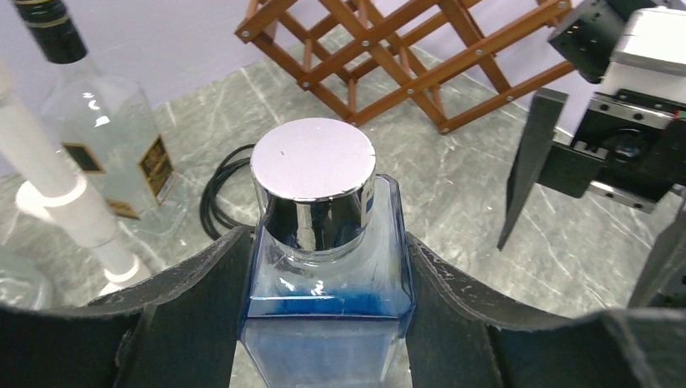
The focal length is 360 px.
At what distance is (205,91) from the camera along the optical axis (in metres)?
0.617

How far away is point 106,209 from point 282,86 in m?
0.407

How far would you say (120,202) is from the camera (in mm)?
380

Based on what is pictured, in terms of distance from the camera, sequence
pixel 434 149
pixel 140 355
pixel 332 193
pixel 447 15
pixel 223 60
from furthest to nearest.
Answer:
1. pixel 223 60
2. pixel 434 149
3. pixel 447 15
4. pixel 332 193
5. pixel 140 355

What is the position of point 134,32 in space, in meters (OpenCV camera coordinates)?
(-0.292, -0.227, 0.499)

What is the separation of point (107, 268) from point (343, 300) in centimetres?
33.8

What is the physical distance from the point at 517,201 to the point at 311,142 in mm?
235

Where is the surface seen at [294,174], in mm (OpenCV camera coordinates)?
(-12, -5, 93)

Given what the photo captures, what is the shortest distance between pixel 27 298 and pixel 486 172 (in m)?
0.602

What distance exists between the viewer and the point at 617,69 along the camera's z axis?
22.8 centimetres

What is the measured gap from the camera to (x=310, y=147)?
9.9cm

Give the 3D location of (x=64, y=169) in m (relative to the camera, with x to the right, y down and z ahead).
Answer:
(-0.201, -0.018, 0.257)

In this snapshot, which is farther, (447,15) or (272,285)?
(447,15)

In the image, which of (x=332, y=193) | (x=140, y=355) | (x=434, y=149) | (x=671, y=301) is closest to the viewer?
(x=140, y=355)

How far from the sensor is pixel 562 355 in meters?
0.045

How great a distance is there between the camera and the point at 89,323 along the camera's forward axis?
2.01 inches

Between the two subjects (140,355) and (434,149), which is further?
(434,149)

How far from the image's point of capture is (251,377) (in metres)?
0.361

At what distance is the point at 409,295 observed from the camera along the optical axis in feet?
0.363

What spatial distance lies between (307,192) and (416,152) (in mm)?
505

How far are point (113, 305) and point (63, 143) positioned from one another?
327 mm

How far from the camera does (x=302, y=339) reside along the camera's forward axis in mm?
111

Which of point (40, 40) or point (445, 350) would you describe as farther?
point (40, 40)
